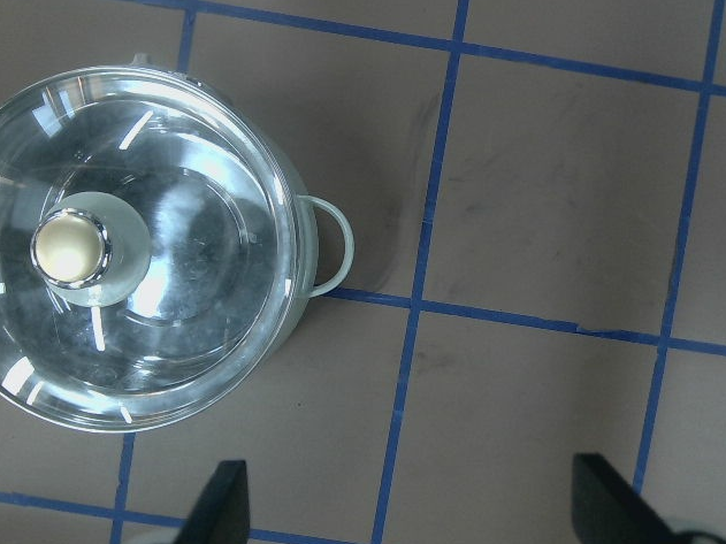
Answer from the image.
[request] I wonder if pixel column 77, row 205 is further away from the camera than pixel column 530, row 476. Yes or no?
[reply] no
[request] Where along the depth axis is pixel column 628, row 368, counting from the camera? Roughly is fine.
[reply] approx. 50 centimeters
[request] please estimate depth for pixel column 8, row 283
Roughly is fine.
[reply] approx. 38 centimeters
[request] Based on this photo, what's the distance between pixel column 8, row 283 and pixel column 530, row 476? Roughly is fine.
[reply] approx. 47 centimeters
[request] Pixel column 37, row 86 closer than pixel column 287, row 116? Yes or no?
[reply] yes
[request] What's the range from the camera to pixel column 659, row 66? Roughly is fine.
[reply] approx. 49 centimeters
